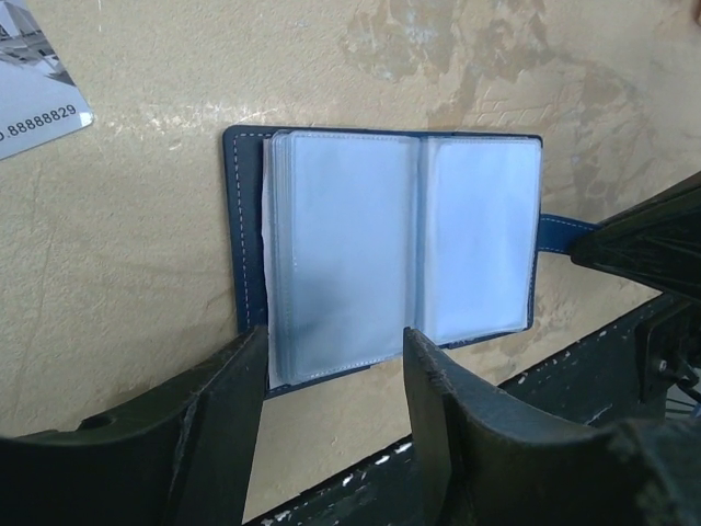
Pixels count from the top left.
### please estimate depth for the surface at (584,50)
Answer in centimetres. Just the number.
24.1

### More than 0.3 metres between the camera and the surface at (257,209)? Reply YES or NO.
NO.

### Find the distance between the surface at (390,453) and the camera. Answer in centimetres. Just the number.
21.3

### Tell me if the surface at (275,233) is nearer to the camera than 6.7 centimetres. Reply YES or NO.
NO.

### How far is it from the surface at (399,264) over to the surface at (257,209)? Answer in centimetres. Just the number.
6.4

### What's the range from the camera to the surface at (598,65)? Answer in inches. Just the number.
9.9

